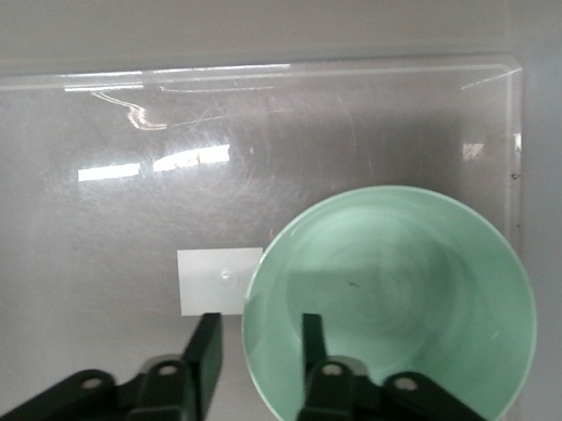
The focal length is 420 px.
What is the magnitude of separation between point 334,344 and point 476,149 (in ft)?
0.407

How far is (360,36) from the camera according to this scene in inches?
6.80

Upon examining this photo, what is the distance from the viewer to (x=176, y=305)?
22.6 cm

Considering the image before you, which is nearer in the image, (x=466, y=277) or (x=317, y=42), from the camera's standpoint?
(x=317, y=42)

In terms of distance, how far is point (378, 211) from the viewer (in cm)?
21.2

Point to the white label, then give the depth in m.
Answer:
[212,280], 0.223 m

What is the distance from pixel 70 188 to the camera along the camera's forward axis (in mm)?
220

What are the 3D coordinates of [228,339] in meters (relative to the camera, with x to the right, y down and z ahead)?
(-0.028, 0.069, 0.227)

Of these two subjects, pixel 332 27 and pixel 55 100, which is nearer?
pixel 332 27

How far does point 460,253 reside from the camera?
205mm

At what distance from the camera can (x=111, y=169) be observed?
8.58 inches

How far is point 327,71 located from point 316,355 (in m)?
0.137

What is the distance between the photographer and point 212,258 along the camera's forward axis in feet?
0.728

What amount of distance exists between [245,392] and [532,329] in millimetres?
145

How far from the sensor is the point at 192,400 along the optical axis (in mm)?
121

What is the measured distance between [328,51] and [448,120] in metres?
0.069

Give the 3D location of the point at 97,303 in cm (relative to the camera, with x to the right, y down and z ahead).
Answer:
(-9.9, 5.0, 22.8)

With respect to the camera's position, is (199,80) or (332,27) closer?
(332,27)
